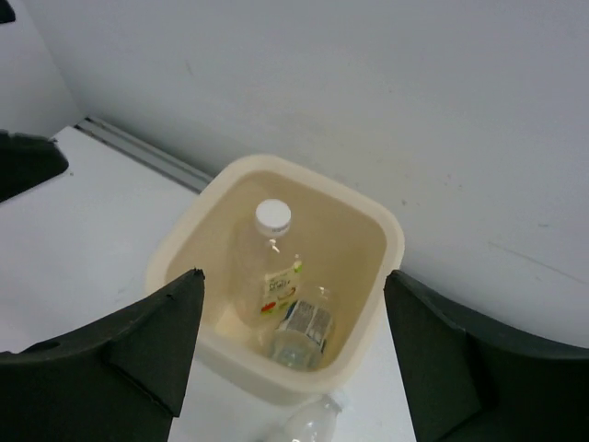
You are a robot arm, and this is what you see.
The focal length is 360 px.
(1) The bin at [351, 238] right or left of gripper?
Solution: right
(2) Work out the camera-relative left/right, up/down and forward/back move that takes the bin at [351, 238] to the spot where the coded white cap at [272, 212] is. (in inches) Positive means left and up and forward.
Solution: [+3.4, +1.2, -0.4]
